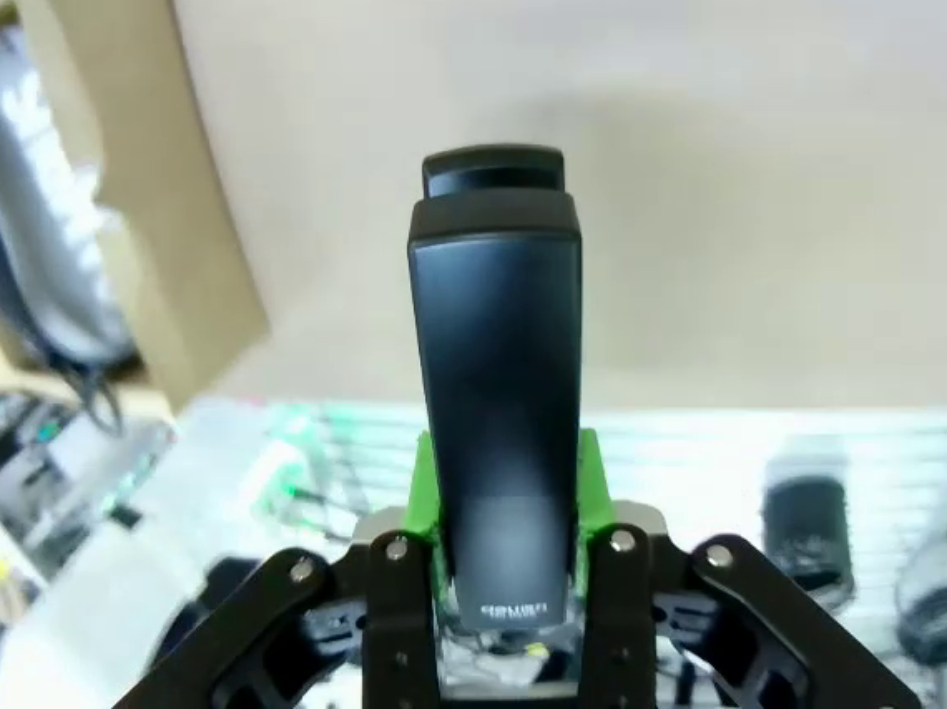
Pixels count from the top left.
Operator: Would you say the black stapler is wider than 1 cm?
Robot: Yes
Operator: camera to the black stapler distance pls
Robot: 10.4 cm
